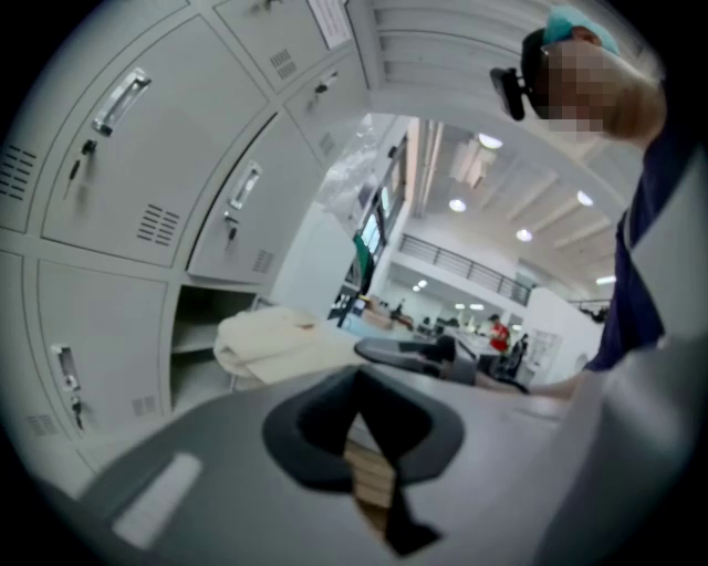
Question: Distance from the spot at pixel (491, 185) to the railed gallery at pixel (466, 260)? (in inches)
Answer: 105.2

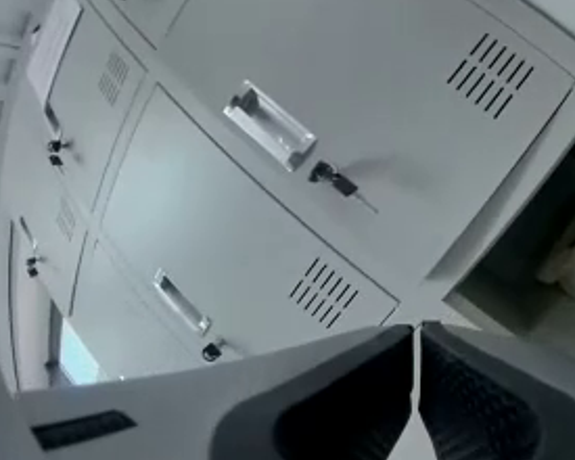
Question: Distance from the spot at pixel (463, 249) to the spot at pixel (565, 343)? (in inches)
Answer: 9.4

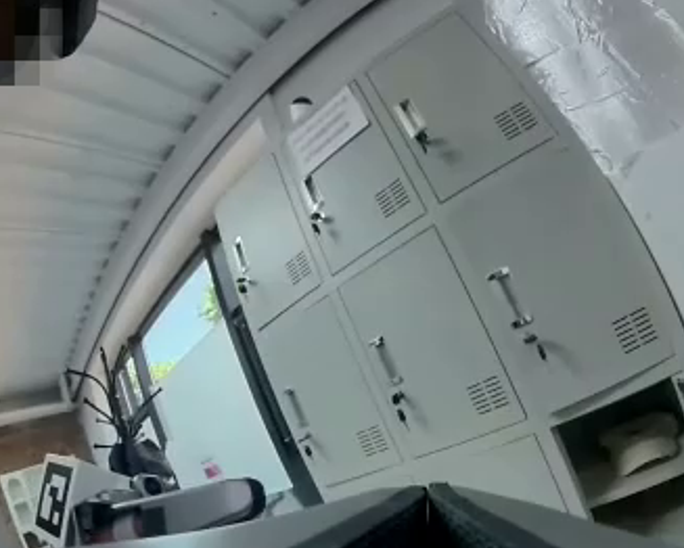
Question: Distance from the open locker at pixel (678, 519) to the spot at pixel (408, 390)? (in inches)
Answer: 28.8

